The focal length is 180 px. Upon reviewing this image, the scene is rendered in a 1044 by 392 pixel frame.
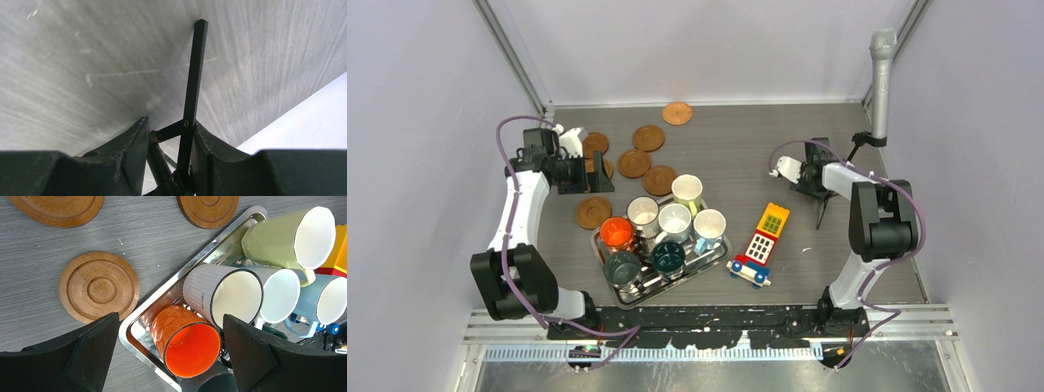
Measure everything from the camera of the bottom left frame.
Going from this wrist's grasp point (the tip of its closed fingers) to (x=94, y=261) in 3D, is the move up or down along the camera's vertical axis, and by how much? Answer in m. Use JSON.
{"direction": "up", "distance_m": 0.064}

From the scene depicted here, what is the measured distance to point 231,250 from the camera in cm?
32.5

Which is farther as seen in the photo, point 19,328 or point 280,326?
point 280,326

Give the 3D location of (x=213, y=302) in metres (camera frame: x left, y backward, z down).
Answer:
(-0.073, -0.321, 0.015)

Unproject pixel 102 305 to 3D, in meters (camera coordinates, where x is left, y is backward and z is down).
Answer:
(0.106, -0.261, 0.016)

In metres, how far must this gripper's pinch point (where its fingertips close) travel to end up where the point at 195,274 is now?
0.142

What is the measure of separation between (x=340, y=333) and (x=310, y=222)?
0.465 meters

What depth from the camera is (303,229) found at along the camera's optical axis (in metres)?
0.261

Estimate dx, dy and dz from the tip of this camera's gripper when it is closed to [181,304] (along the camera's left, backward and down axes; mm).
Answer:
(-17, -166, -2)

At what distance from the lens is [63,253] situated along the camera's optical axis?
0.234 metres

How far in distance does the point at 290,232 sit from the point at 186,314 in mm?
175

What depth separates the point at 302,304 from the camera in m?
0.297

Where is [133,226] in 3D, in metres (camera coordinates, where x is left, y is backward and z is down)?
(0.059, -0.257, -0.100)

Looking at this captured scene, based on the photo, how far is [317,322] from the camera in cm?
30.4

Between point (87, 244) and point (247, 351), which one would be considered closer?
point (247, 351)

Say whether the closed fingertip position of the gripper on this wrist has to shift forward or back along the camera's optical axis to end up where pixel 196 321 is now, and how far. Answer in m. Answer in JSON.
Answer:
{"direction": "forward", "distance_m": 0.086}

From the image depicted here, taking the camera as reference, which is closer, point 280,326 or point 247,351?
point 247,351

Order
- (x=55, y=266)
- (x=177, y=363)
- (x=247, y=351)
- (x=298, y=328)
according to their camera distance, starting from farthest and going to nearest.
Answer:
(x=298, y=328)
(x=177, y=363)
(x=55, y=266)
(x=247, y=351)

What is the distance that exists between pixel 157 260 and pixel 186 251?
0.172 ft

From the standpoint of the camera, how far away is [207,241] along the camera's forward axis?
1.005 feet

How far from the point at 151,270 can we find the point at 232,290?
0.138 meters

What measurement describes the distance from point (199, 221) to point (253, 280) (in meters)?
0.125

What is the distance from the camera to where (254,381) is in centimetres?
9.3

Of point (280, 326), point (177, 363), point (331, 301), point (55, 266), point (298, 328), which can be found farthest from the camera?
point (298, 328)

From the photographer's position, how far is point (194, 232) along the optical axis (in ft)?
0.962

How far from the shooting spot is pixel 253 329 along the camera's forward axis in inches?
4.08

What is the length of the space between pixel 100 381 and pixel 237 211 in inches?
12.85
